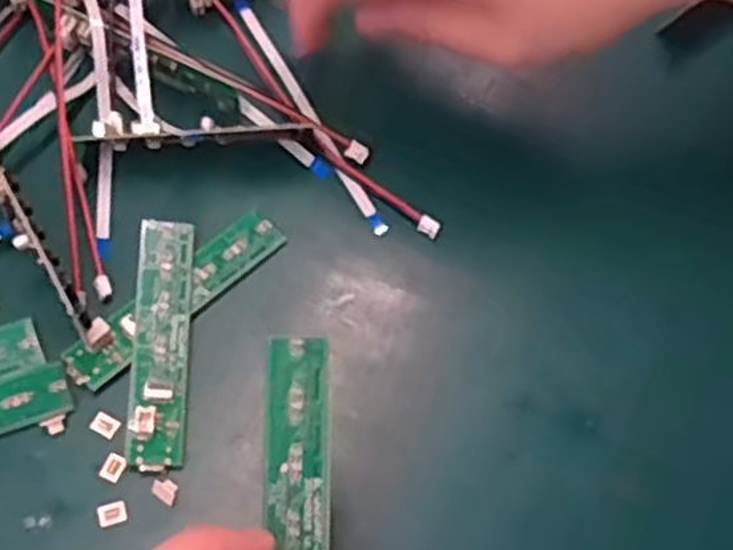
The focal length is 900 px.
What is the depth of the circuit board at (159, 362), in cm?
28.9
